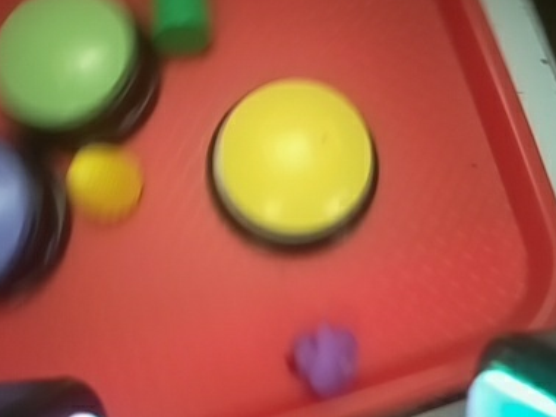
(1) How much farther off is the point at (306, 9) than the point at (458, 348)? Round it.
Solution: Depth difference is 0.04 metres.
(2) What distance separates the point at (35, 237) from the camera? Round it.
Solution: 0.23 metres from the camera.
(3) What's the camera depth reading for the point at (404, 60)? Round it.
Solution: About 0.27 metres.
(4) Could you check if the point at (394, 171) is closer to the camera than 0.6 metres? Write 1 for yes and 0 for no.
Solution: 1
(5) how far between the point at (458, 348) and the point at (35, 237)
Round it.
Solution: 0.22 metres
